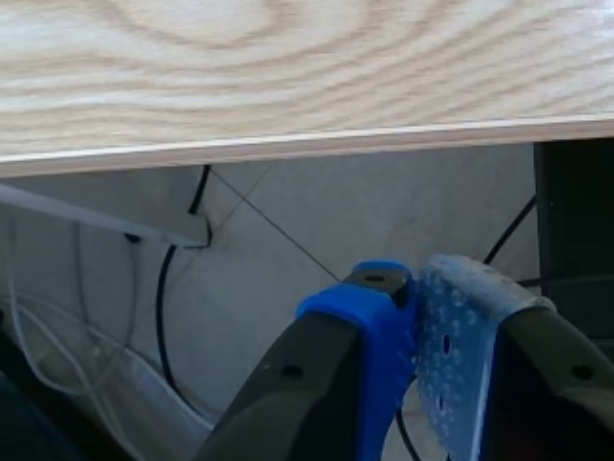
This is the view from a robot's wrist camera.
Q: Which is at a greater distance from the camera, the surface at 391,228 or the surface at 582,79?
A) the surface at 391,228 B) the surface at 582,79
A: A
Q: Which is at a greater distance from the camera, the surface at 291,293 or the surface at 245,132?
A) the surface at 291,293 B) the surface at 245,132
A: A
Q: Which is at a greater distance from the camera, the surface at 0,98 or the surface at 129,417?
A) the surface at 0,98 B) the surface at 129,417
A: B
